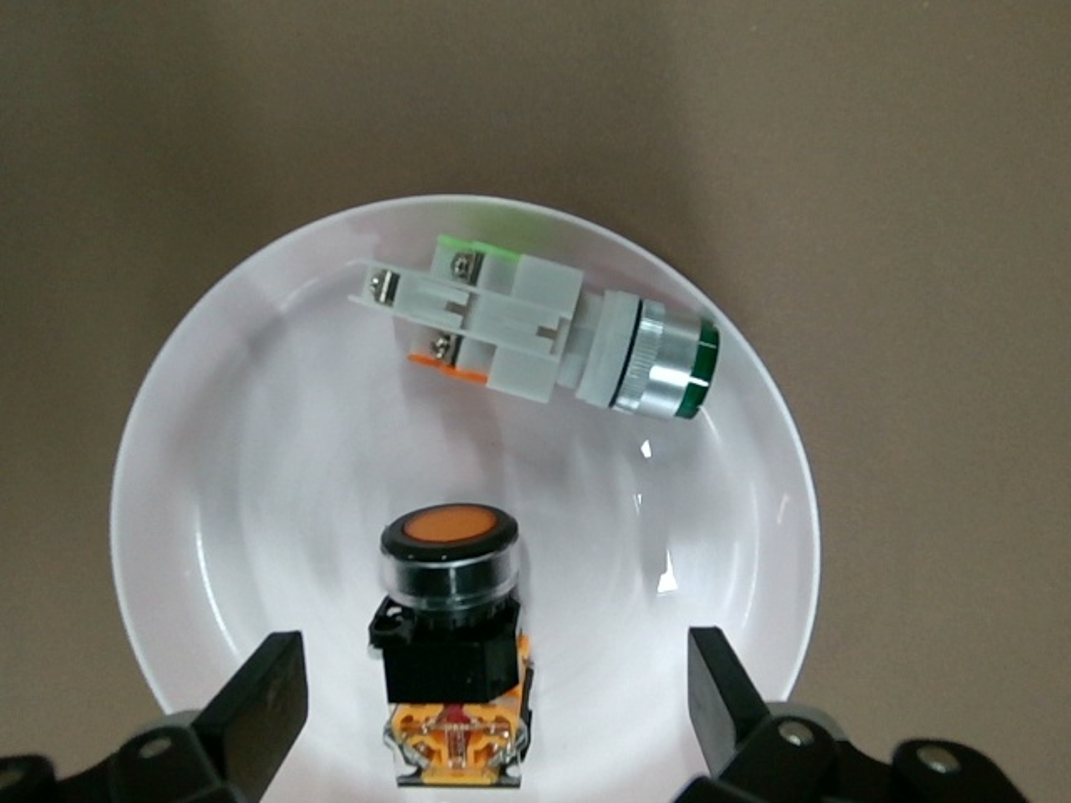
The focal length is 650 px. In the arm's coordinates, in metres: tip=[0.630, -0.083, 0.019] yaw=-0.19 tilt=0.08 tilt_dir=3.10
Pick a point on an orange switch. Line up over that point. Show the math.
Orange switch: at (450, 644)
Where the gripper would land: (496, 639)
Offset right in the image ≈ -0.010 m
Offset up in the image ≈ 0.002 m
Image right, in the arm's axes = (cos(yaw), sin(yaw)) = (cos(-0.19), sin(-0.19)) = (0.982, -0.189)
Image up, in the arm's axes = (-sin(yaw), cos(yaw)) = (0.189, 0.982)
Move = offset right × image right + offset up × image up = -0.010 × (0.982, -0.189) + 0.002 × (0.189, 0.982) = (-0.009, 0.004) m
Goal = tip + move = (0.630, -0.083) + (-0.009, 0.004) = (0.621, -0.079) m
Length of the move = √((-0.009)² + 0.004²) = 0.010 m
Lined up to begin with (within 0.02 m)? 0.010 < 0.02, so yes
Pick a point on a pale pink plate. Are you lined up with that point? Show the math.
Pale pink plate: at (203, 368)
Where the gripper would land: (496, 639)
Offset right in the image ≈ -0.078 m
Offset up in the image ≈ 0.068 m
Image right, in the arm's axes = (cos(yaw), sin(yaw)) = (cos(-0.19), sin(-0.19)) = (0.982, -0.189)
Image up, in the arm's axes = (-sin(yaw), cos(yaw)) = (0.189, 0.982)
Move = offset right × image right + offset up × image up = -0.078 × (0.982, -0.189) + 0.068 × (0.189, 0.982) = (-0.064, 0.082) m
Goal = tip + move = (0.630, -0.083) + (-0.064, 0.082) = (0.566, -0.001) m
Length of the move = √((-0.064)² + 0.082²) = 0.104 m
Lined up (within 0.02 m)? 0.104 ≥ 0.02, so no
